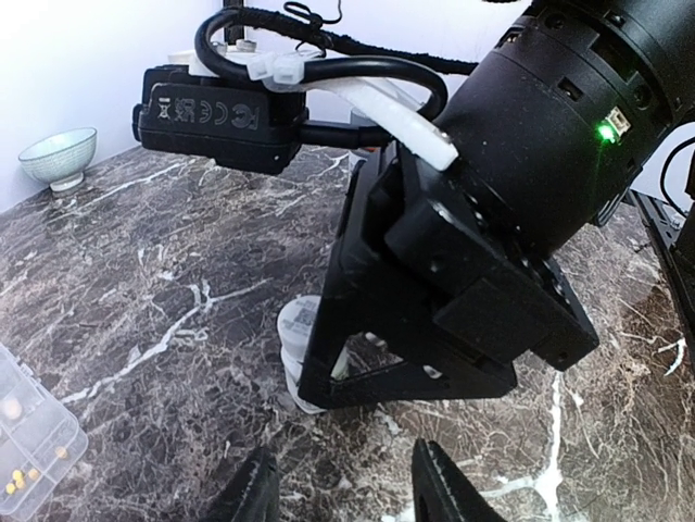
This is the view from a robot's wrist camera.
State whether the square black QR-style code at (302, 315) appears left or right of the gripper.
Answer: Left.
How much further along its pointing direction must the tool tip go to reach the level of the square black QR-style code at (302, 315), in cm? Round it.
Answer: 6 cm.
